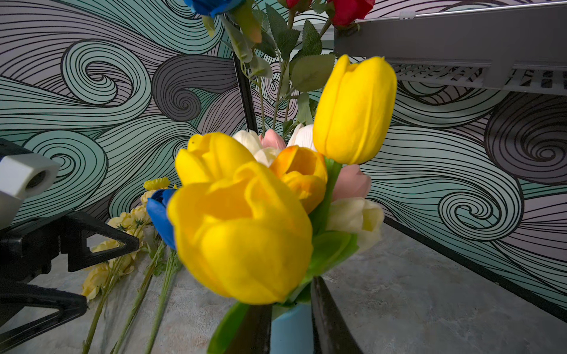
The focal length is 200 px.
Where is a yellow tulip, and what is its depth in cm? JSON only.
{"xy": [355, 108], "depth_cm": 8.4}
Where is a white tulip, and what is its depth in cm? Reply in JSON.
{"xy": [355, 214], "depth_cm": 10.5}
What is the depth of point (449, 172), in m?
0.401
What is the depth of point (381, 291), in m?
0.378
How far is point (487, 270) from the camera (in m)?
0.407
